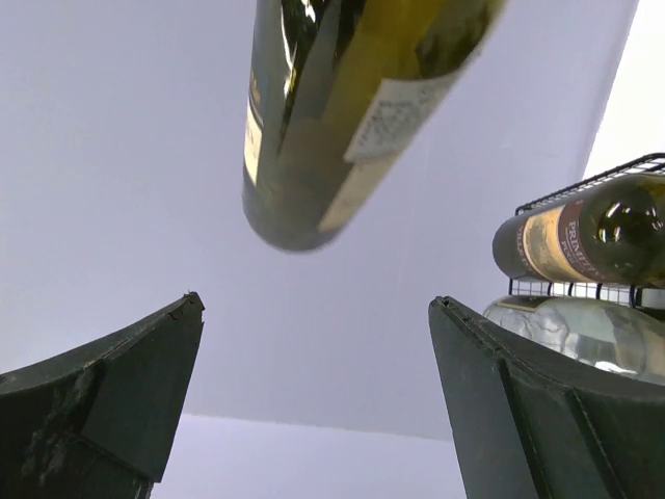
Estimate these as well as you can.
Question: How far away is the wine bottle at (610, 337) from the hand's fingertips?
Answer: Something like 23.0 cm.

